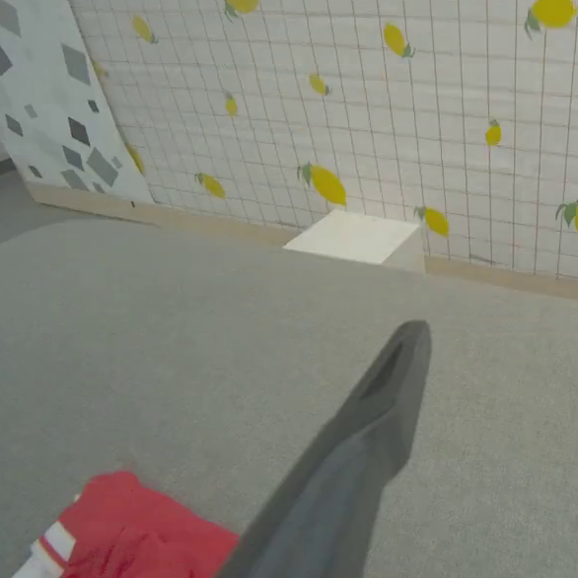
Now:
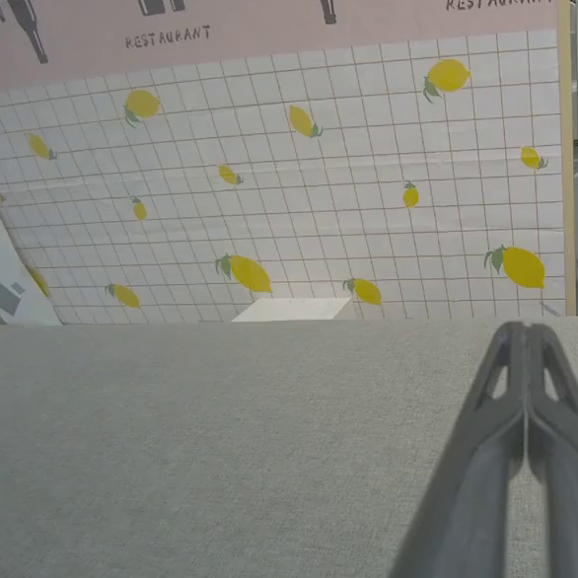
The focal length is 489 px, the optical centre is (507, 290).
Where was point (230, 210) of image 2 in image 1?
[315, 120]
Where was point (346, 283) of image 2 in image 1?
[417, 210]
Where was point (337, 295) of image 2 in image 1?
[407, 220]
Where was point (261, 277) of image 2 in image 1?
[338, 190]
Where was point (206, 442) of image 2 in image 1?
[277, 393]
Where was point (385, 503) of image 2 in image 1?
[430, 497]
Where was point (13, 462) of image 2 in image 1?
[110, 376]
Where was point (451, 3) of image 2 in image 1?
out of view
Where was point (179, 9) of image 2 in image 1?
out of view
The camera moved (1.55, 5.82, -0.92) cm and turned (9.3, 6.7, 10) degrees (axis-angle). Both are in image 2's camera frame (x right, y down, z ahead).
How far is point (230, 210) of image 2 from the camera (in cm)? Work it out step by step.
In image 1: (315, 120)
Lens distortion: small
Without the rotation = (315, 120) rotated by (-9.3, -6.7, -10) degrees = (234, 239)
Disparity in y = 239 − 210 = 29 px
Pixels from centre = 239 − 290 = -51 px
Depth = (focal length × move down − pixels from centre × move ahead) / disparity = (489 × 5.82 − (-51) × (-0.92)) / 29 = (2845.98 − 46.92) / 29 = 2799.06 / 29 = 96.5 cm
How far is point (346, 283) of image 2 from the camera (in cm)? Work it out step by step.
In image 1: (417, 210)
Lens distortion: small
Without the rotation = (417, 210) rotated by (-9.3, -6.7, -10) degrees = (352, 311)
Disparity in y = 311 − 283 = 28 px
Pixels from centre = 311 − 290 = 21 px
Depth = (focal length × move down − pixels from centre × move ahead) / disparity = (489 × 5.82 − 21 × (-0.92)) / 28 = (2845.98 − (-19.32)) / 28 = 2865.3 / 28 = 102.3 cm
